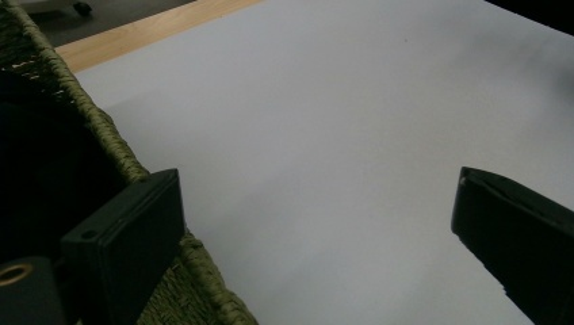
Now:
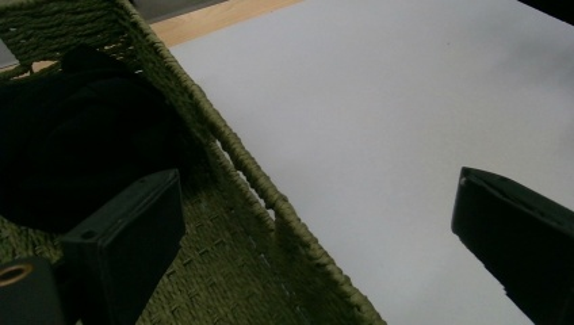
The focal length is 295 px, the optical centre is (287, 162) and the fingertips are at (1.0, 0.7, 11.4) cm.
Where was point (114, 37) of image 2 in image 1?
[22, 53]
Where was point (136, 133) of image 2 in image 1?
[40, 167]
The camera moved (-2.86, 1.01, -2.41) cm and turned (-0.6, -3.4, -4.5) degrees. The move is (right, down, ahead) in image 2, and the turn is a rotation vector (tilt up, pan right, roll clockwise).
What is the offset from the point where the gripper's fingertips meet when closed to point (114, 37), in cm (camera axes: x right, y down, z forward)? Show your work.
In image 1: (22, 53)
Lens distortion: small
Corrected for the turn = (22, 53) rotated by (0.6, 3.4, 4.5) degrees = (60, 36)
Disparity in x = 60 - 114 = -54 px
Pixels from centre = 60 - 287 = -227 px
Depth = (focal length × move right - pixels from centre × move ahead) / disparity = (295 × (-2.86) - (-227) × (-2.41)) / (-54) = (-843.7 - 547.07) / (-54) = -1390.77 / (-54) = 25.8 cm
Right of the camera ≈ -15.4 cm
Down from the camera ≈ -11.1 cm
From the fingertips = (right, down, depth) - fingertips = (-15.4, -11.1, 25.8) - (1.0, 0.7, 11.4) = (-16.4, -11.8, 14.4) cm
Between the fingers? no
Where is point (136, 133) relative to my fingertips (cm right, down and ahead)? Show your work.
In image 1: (40, 167)
Lens distortion: small
Corrected for the turn = (40, 167) rotated by (0.6, 3.4, 4.5) degrees = (69, 146)
Disparity in x = 69 - 136 = -67 px
Pixels from centre = 69 - 287 = -218 px
Depth = (focal length × move right - pixels from centre × move ahead) / disparity = (295 × (-2.86) - (-218) × (-2.41)) / (-67) = (-843.7 - 525.38) / (-67) = -1369.08 / (-67) = 20.4 cm
Right of the camera = (x - centre x) × depth / focal length = (136 - 287) × 20.4 / 295 = -10.4 cm
Down from the camera = (y - centre y) × depth / focal length = (133 - 162) × 20.4 / 295 = -2.0 cm
From the fingertips = (right, down, depth) - fingertips = (-10.4, -2.0, 20.4) - (1.0, 0.7, 11.4) = (-11.4, -2.7, 9.0) cm
Between the fingers? no
